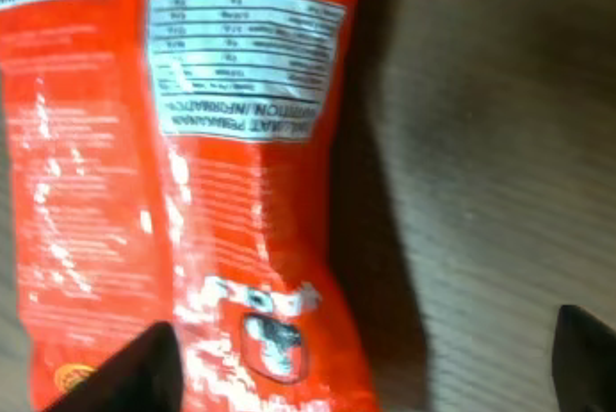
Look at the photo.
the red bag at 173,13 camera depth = 12.1 cm
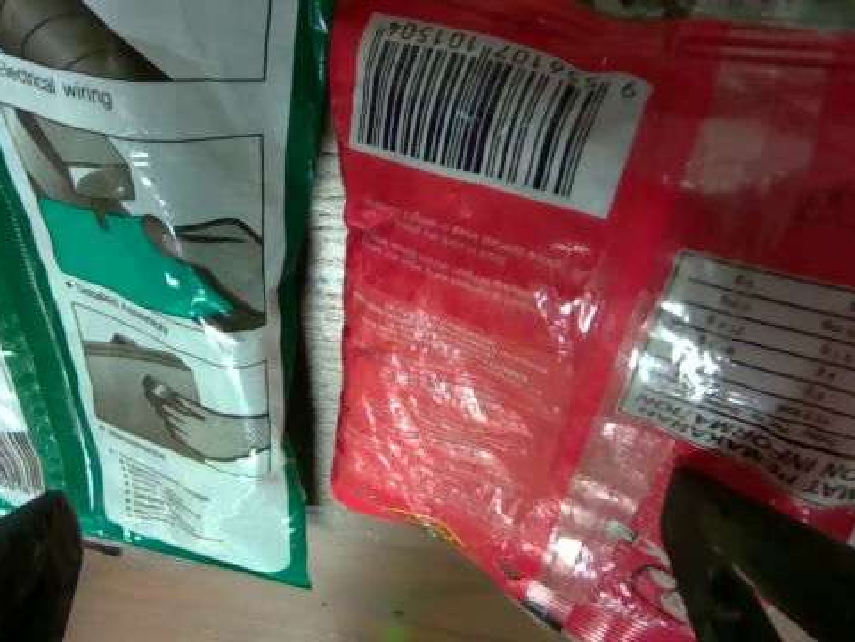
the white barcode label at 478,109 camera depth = 8.3 cm
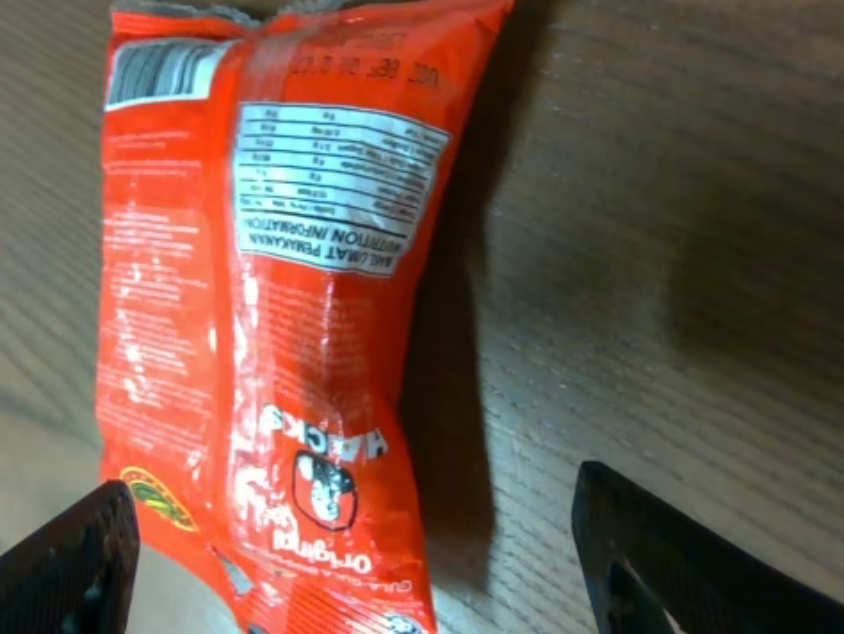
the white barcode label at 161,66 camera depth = 13.3 cm
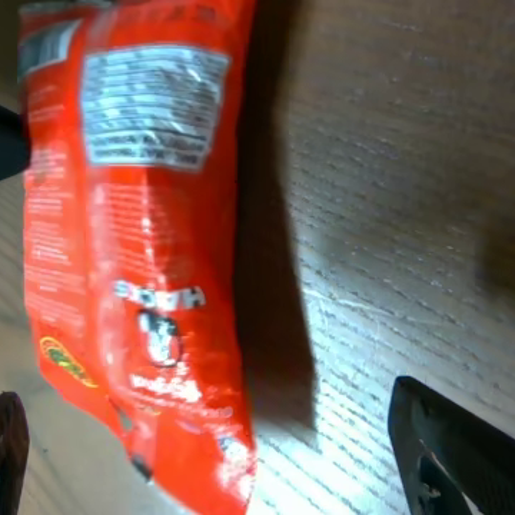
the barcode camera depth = 14.3 cm
